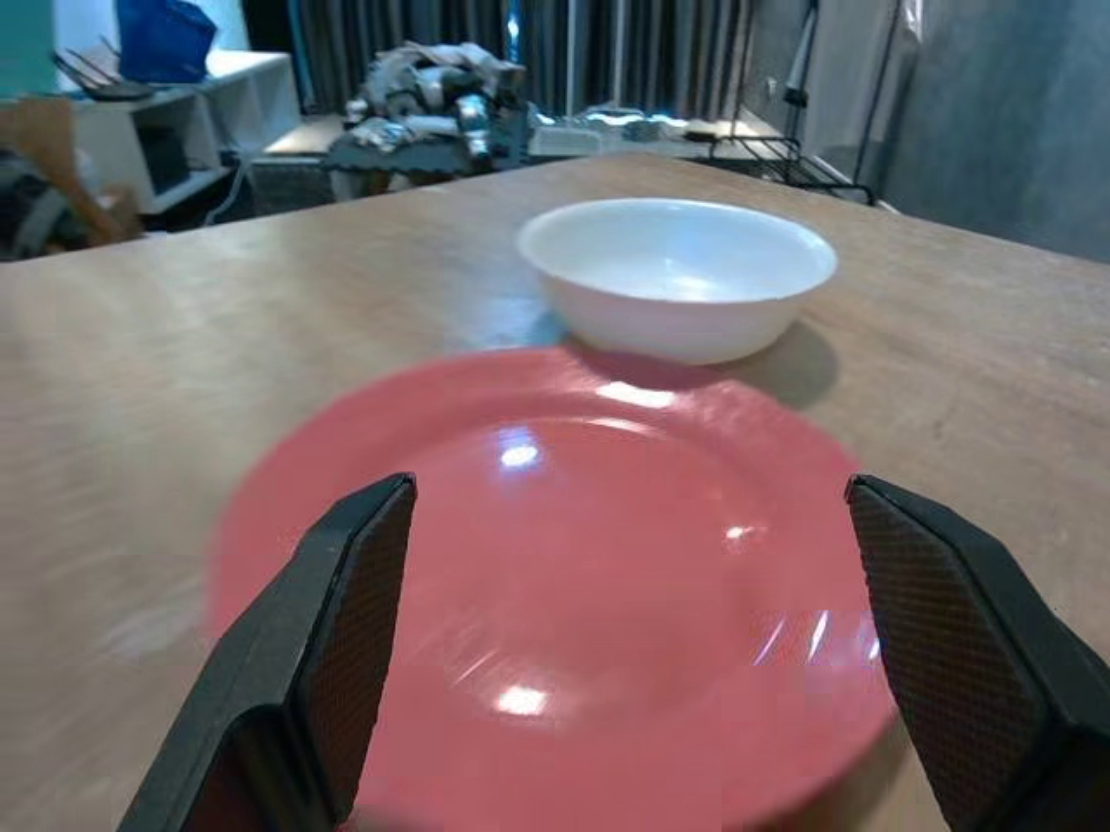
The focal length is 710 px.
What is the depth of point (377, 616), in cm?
8.6
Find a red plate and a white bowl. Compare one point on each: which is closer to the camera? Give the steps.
Red plate: pixel (573, 571), depth ≈ 21.1 cm
White bowl: pixel (677, 274), depth ≈ 41.2 cm
Compare the depths: 21.1 < 41.2
Answer: red plate
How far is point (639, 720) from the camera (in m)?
0.17
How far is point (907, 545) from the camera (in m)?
0.09
